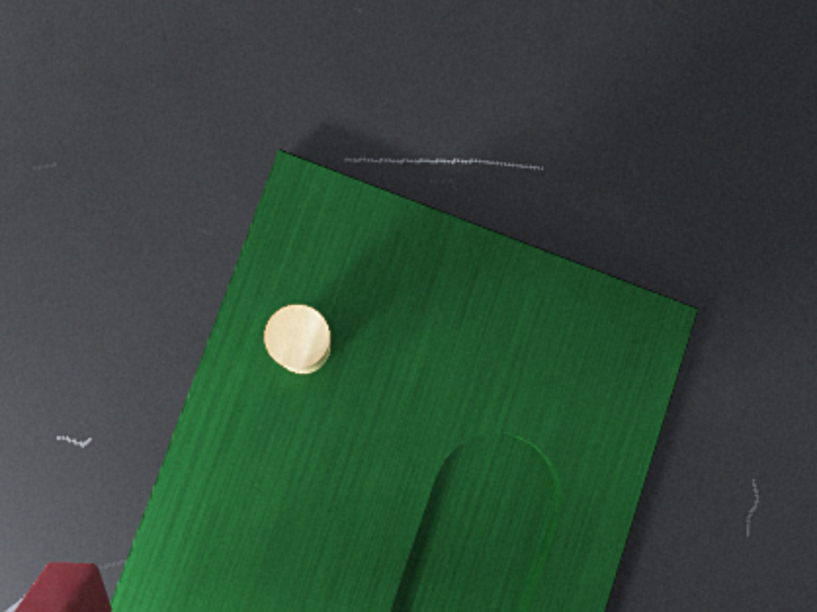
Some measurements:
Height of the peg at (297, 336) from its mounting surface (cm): 2.6
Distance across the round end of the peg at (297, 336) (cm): 1.1
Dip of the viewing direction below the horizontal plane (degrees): 81
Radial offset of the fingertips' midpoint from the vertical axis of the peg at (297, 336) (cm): 4.6
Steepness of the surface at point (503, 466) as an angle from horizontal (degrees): 0
